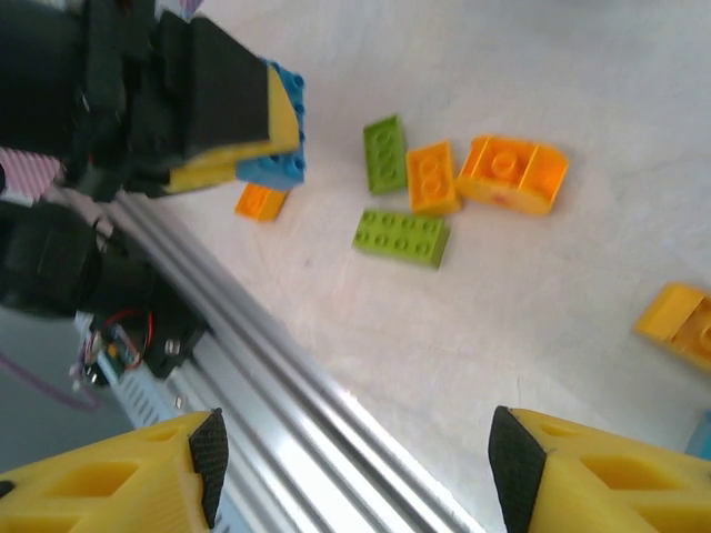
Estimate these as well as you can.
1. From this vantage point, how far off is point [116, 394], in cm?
42.2 centimeters
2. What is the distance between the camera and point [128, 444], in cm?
7.4 centimeters
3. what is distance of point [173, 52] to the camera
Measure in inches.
6.9 inches
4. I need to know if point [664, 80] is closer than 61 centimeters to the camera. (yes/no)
Yes
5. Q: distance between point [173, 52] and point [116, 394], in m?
0.360 meters
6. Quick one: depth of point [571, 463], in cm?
6.5 centimeters
